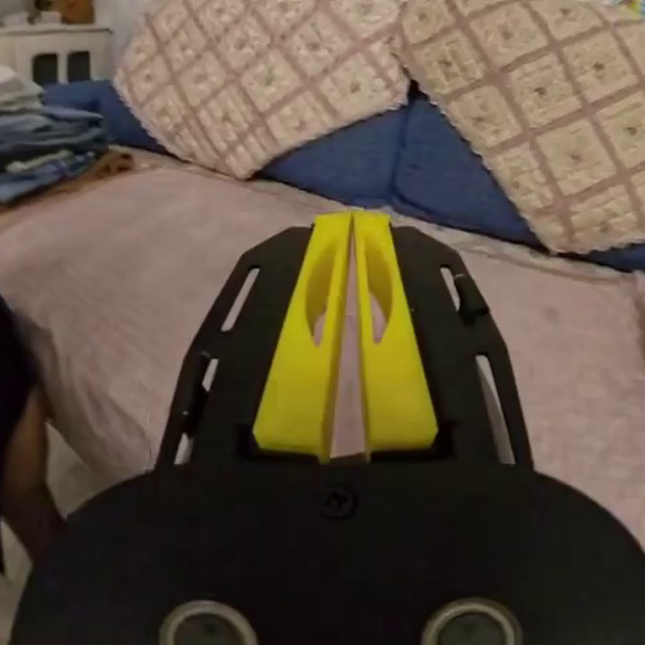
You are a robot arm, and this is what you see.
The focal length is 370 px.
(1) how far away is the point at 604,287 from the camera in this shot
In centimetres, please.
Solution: ~61.8 cm
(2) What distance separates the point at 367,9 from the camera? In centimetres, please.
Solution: ~67.4 cm
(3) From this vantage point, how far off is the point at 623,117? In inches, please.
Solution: ~20.6 in
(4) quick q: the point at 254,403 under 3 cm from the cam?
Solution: Nope
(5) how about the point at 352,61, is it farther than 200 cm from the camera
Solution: Nope
